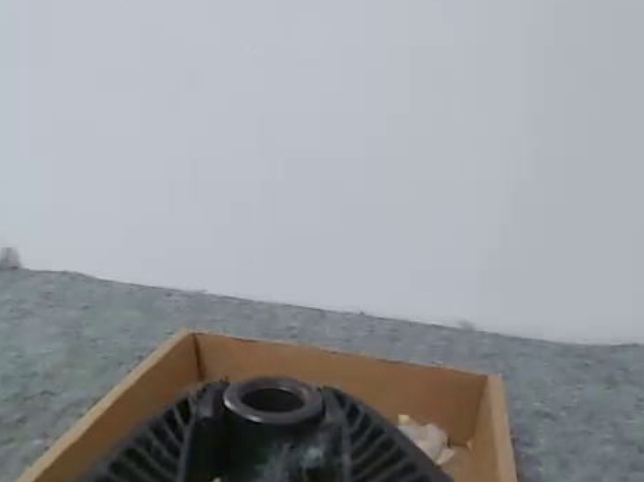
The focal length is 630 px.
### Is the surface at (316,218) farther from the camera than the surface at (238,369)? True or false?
True

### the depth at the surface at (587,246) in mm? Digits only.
370

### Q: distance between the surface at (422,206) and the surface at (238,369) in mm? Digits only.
160

